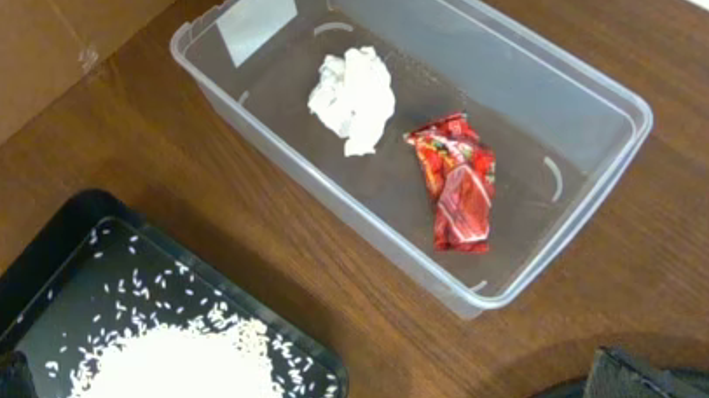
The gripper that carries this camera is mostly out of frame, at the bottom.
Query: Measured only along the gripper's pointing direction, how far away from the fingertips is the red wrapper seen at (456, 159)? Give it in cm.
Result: About 33.1 centimeters.
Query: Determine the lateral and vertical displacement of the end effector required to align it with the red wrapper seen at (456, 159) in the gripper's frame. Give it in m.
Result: The gripper should go 0.108 meters right and 0.107 meters down.
